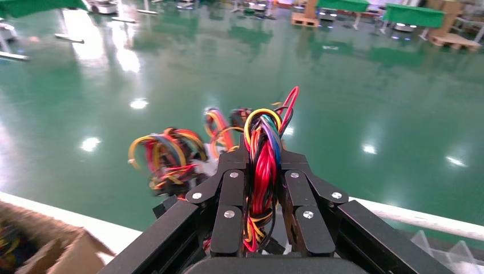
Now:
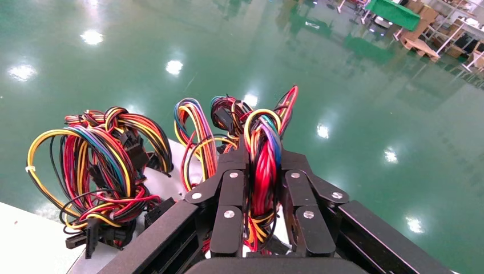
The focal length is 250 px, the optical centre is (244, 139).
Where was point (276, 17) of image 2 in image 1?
[295, 49]
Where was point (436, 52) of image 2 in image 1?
[475, 41]
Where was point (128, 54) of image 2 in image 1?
[170, 109]
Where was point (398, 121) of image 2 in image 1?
[445, 119]
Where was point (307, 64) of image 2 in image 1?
[334, 84]
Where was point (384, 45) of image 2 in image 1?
[412, 48]
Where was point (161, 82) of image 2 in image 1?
[201, 126]
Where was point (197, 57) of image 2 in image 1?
[229, 100]
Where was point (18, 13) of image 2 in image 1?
[88, 96]
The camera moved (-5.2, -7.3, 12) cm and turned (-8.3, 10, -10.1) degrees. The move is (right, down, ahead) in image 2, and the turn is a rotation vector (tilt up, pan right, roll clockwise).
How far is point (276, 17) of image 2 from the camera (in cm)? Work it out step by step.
In image 1: (295, 49)
Lens distortion: small
With the camera's turn undone = (295, 49) rotated by (8.3, -10, 10.1) degrees = (271, 16)
Shift in x = 271 − 276 = -5 px, too small to triangulate
Depth by eye ≈ 399.1 cm
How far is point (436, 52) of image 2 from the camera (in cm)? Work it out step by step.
In image 1: (475, 41)
Lens distortion: small
With the camera's turn undone = (475, 41) rotated by (8.3, -10, 10.1) degrees = (429, 50)
Shift in x = 429 − 436 = -7 px, too small to triangulate
Depth by eye ≈ 585.6 cm
